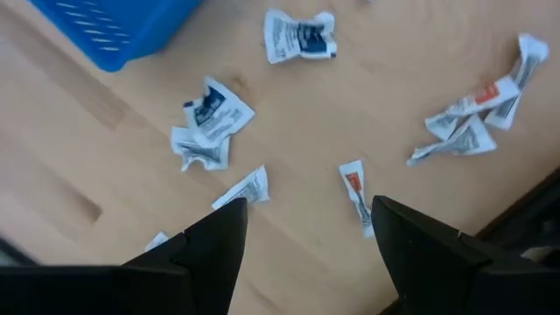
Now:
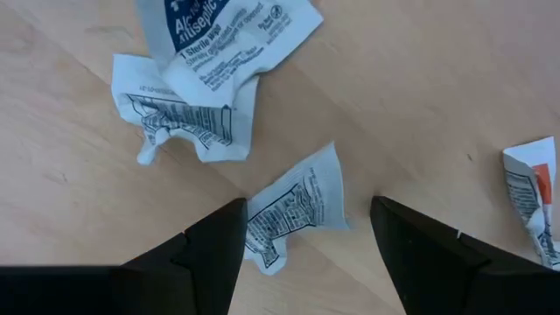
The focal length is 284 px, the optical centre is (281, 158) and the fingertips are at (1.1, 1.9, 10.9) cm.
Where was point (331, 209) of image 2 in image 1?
[264, 192]
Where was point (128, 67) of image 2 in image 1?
[177, 132]
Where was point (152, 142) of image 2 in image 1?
[187, 162]
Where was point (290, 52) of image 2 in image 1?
[243, 125]
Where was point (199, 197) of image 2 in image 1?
[205, 188]
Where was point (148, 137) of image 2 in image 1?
[185, 160]
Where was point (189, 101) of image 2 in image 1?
[201, 145]
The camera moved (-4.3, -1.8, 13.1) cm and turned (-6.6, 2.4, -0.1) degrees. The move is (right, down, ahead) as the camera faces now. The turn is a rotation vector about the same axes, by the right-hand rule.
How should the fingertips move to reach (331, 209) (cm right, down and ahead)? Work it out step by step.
Match in image 1: (264, 192)
Lens distortion: small
Corrected for the turn = (264, 192) rotated by (6.6, -2.4, 0.1) degrees = (252, 159)
Parallax in x = 252 − 331 = -79 px
Pixels from centre = 252 − 281 = -29 px
Depth = (focal length × move right − pixels from centre × move ahead) ÷ parallax = (284 × (-4.3) − (-29) × 13.1) ÷ (-79) = (-1221.2 − (-379.9)) ÷ (-79) = -841.3 ÷ (-79) = 10.6 cm
Right of the camera = (x − centre x) × depth ÷ focal length = (331 − 281) × 10.6 ÷ 284 = 1.9 cm
Down from the camera = (y − centre y) × depth ÷ focal length = (209 − 158) × 10.6 ÷ 284 = 1.9 cm
From the fingertips = (right, down, depth) − fingertips = (1.9, 1.9, 10.6) − (1.1, 1.9, 10.9) = (0.8, 0.0, -0.3) cm
Between the fingers? yes
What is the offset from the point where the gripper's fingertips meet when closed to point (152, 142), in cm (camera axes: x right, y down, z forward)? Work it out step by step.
Match in image 1: (187, 162)
Lens distortion: small
Corrected for the turn = (187, 162) rotated by (6.6, -2.4, 0.1) degrees = (173, 129)
Parallax in x = 173 − 152 = 21 px
Pixels from centre = 173 − 281 = -108 px
Depth = (focal length × move right − pixels from centre × move ahead) ÷ parallax = (284 × (-4.3) − (-108) × 13.1) ÷ 21 = (-1221.2 − (-1414.8)) ÷ 21 = 193.6 ÷ 21 = 9.2 cm
Right of the camera = (x − centre x) × depth ÷ focal length = (152 − 281) × 9.2 ÷ 284 = -4.2 cm
Down from the camera = (y − centre y) × depth ÷ focal length = (142 − 158) × 9.2 ÷ 284 = -0.5 cm
From the fingertips = (right, down, depth) − fingertips = (-4.2, -0.5, 9.2) − (1.1, 1.9, 10.9) = (-5.3, -2.4, -1.7) cm
Between the fingers? no
